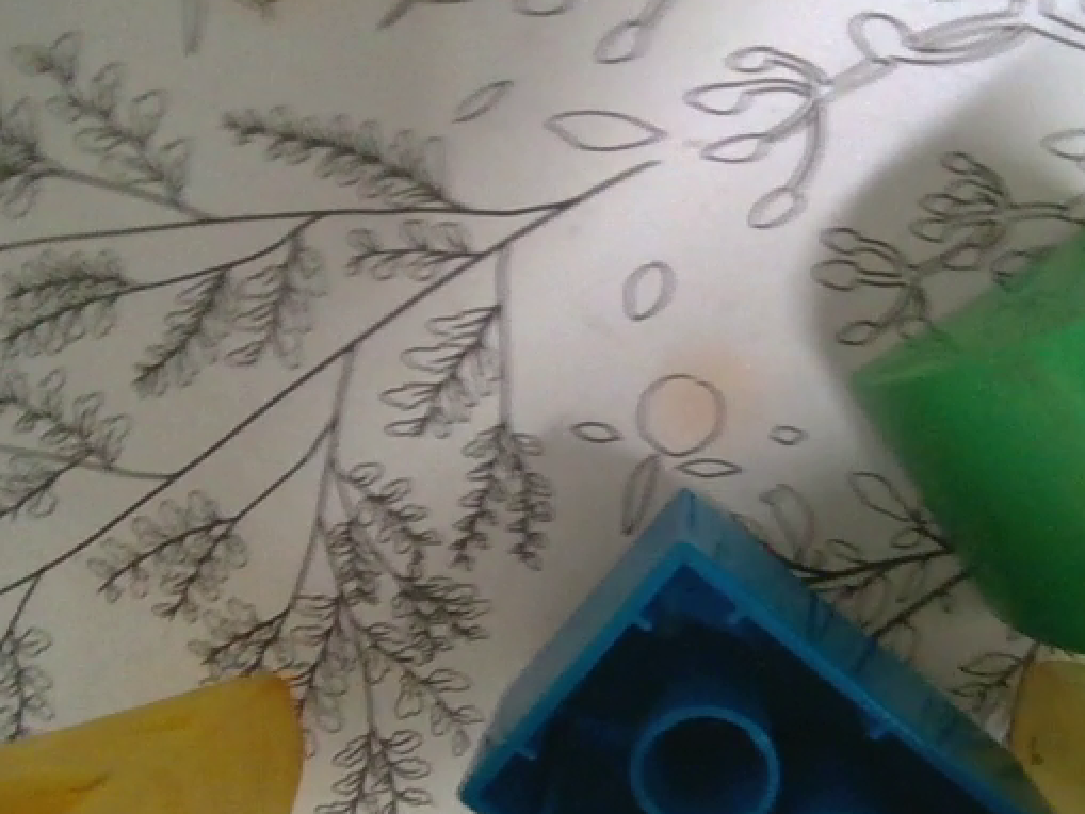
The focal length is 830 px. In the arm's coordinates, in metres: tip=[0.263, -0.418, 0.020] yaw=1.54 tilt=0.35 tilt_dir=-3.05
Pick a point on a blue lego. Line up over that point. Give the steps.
Blue lego: at (719, 789)
Spot straight below the gripper: (654, 712)
Gap right in the picture: about 0.007 m
Gap up in the picture: about 0.004 m
Picture right, in the arm's axes = (cos(yaw), sin(yaw)) = (cos(1.54), sin(1.54)) = (0.031, 1.000)
Picture up, in the arm's axes = (-sin(yaw), cos(yaw)) = (-1.000, 0.031)
Move = gap right * picture right + gap up * picture up = 0.007 * (0.031, 1.000) + 0.004 * (-1.000, 0.031) = (-0.004, 0.007) m
New position = tip + move = (0.263, -0.418) + (-0.004, 0.007) = (0.259, -0.411) m
Length of the move = sqrt((-0.004)^2 + 0.007^2) = 0.008 m
Lined up before the move (within 0.02 m)? 0.008 < 0.02, so yes
